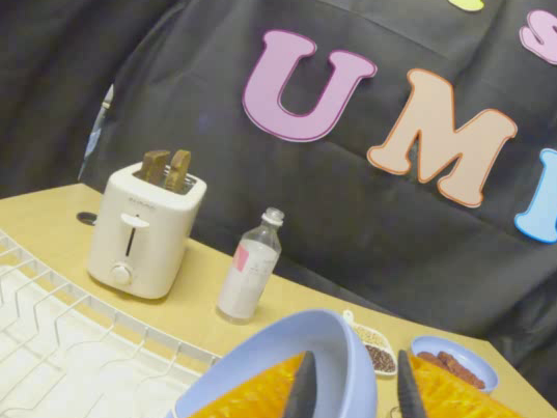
What's the camera's distance to point (x=346, y=111)? Round it.
About 83 cm
Estimate, in the real 3D scene, the distance from point (x=120, y=384) to point (x=541, y=6). Round it.
About 155 cm
Using depth, how far is point (x=364, y=301) from point (x=296, y=25)? Round it.
About 91 cm
Could you tell me how far apart point (x=346, y=111) and point (x=413, y=143) really are? Round it.
About 20 cm
Looking at this photo, what's the depth of point (x=120, y=384)? Round it.
About 28 cm
What depth does the camera see point (x=364, y=301) at? Round it.
About 88 cm
